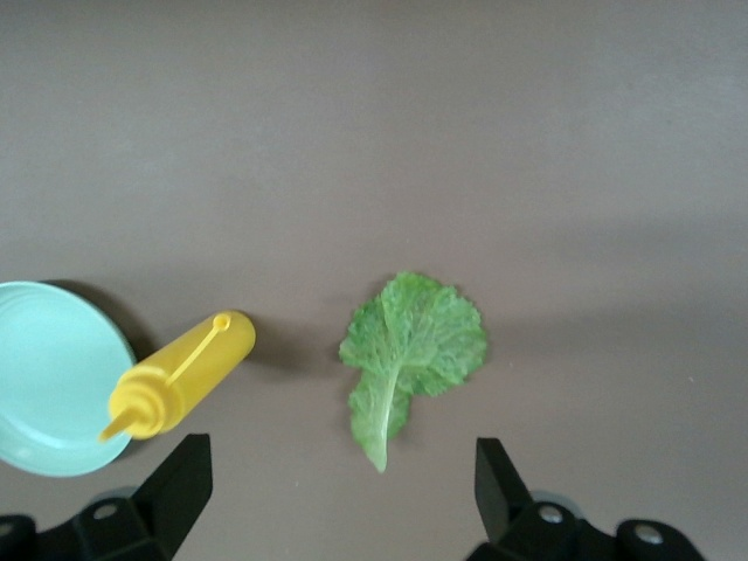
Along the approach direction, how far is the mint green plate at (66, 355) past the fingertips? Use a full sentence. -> For the fingertips to be even with the mint green plate at (66, 355), the arm must advance 27.5 centimeters.
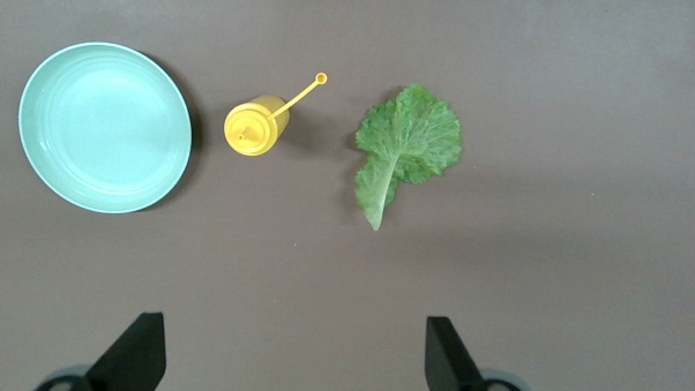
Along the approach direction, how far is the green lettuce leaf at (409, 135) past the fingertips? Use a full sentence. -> For the fingertips to be even with the green lettuce leaf at (409, 135), the arm must advance 36.4 centimeters.
